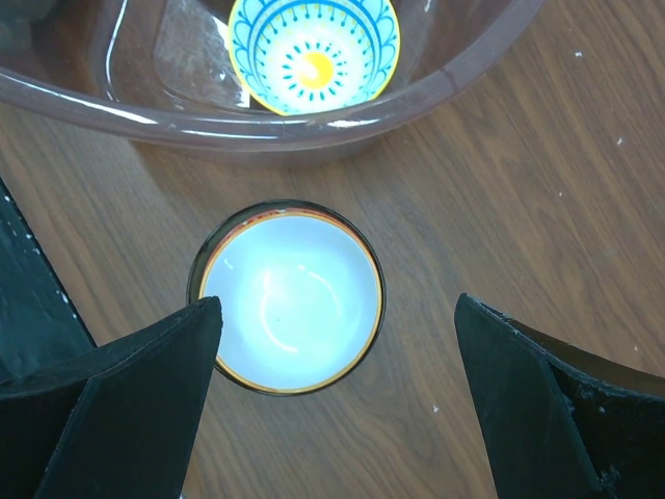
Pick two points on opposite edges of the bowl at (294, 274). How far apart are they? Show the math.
Actual size ≈ 12.3 cm
Edges: (251, 207), (329, 385)
Apparent size = √((329 − 251)² + (385 − 207)²) = 194 px
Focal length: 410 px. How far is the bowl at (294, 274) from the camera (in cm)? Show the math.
Depth = focal length × actual size / apparent size = 410 × 12.3 / 194 = 26.0 cm
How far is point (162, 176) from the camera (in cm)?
33.0
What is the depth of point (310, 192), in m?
0.338
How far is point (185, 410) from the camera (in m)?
0.115
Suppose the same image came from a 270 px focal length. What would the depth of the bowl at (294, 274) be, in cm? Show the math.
Depth = focal length × actual size / apparent size = 270 × 12.3 / 194 = 17.1 cm
